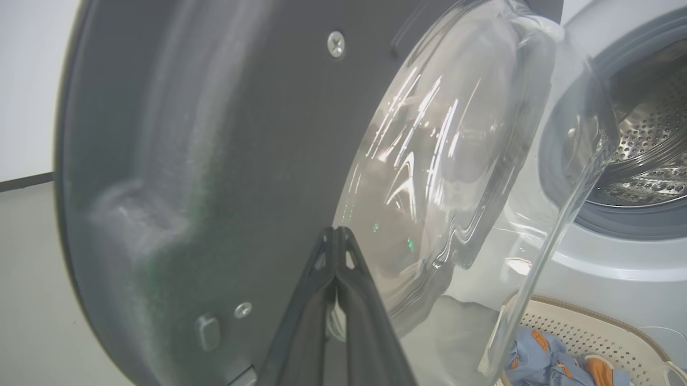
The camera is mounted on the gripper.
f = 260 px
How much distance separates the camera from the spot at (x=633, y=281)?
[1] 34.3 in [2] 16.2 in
2
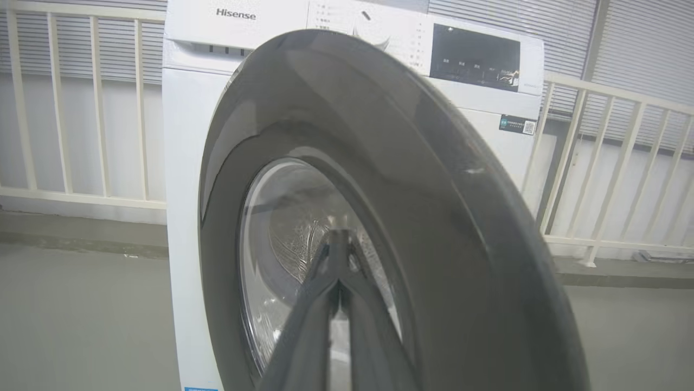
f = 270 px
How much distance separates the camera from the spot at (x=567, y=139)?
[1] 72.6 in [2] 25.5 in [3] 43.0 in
3
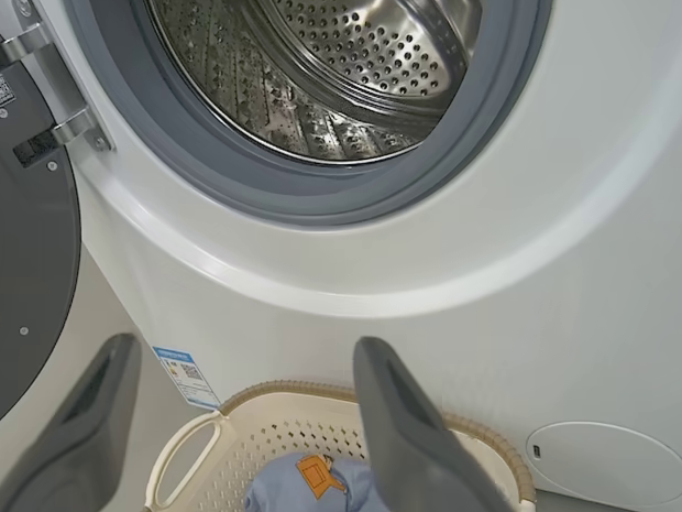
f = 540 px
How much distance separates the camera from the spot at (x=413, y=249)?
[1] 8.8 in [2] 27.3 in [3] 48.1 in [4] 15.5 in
4
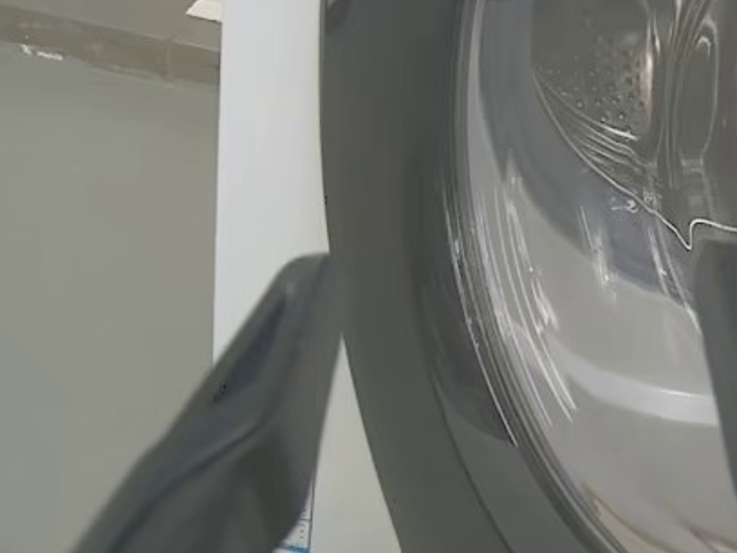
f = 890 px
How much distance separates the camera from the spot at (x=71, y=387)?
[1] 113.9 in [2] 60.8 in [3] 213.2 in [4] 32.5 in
4
